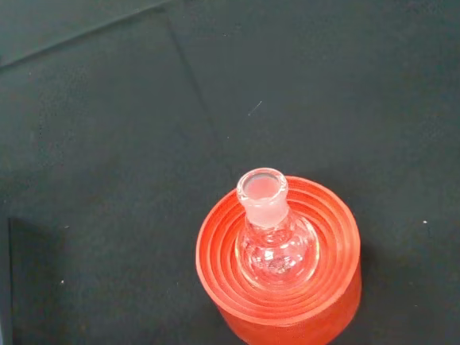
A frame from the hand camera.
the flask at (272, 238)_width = 41 mm.
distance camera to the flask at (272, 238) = 264 mm.
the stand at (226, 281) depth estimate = 281 mm.
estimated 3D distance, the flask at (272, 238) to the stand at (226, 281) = 41 mm.
